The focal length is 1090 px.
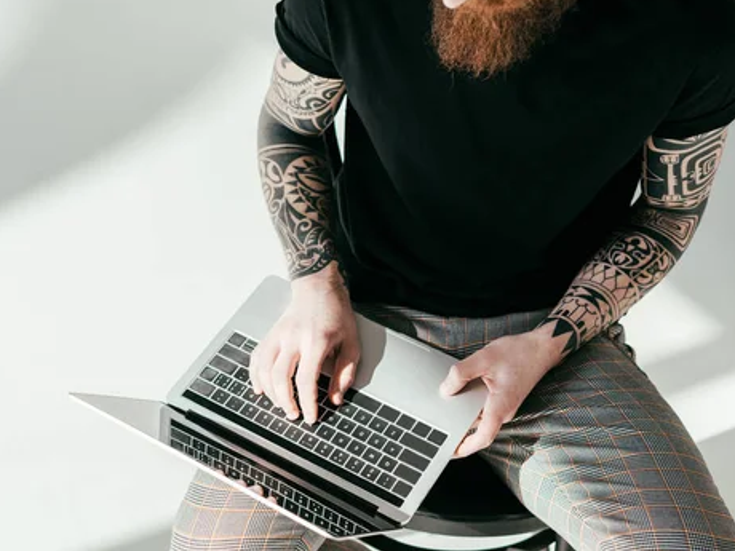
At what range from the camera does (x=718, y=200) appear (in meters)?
2.34

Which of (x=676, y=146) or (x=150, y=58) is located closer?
(x=676, y=146)

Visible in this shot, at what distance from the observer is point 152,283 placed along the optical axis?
2.29 meters

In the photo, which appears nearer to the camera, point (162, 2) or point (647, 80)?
point (647, 80)

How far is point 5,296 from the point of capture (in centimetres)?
226

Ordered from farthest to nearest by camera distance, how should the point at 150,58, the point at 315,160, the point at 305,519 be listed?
the point at 150,58, the point at 315,160, the point at 305,519

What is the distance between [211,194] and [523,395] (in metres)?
1.26

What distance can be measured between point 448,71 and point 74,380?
111 centimetres

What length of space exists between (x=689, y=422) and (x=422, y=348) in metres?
0.88

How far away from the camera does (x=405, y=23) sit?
1.37m

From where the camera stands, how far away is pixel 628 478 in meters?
1.33

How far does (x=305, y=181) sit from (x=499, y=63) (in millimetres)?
368

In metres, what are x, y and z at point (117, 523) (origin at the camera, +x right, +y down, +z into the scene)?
(-0.45, 0.44, 1.94)

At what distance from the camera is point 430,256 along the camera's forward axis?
4.90ft

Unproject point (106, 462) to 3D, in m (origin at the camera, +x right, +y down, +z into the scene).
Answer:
(-0.49, 0.35, 2.02)

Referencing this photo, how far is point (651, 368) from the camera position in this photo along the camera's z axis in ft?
7.17

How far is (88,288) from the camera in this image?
228cm

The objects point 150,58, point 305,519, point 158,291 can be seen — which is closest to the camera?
point 305,519

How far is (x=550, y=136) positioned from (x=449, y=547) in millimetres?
878

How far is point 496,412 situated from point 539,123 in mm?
359

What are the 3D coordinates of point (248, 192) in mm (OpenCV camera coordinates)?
(-269, -188, 2464)

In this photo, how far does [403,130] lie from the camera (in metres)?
1.41

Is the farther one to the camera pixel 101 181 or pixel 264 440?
pixel 101 181
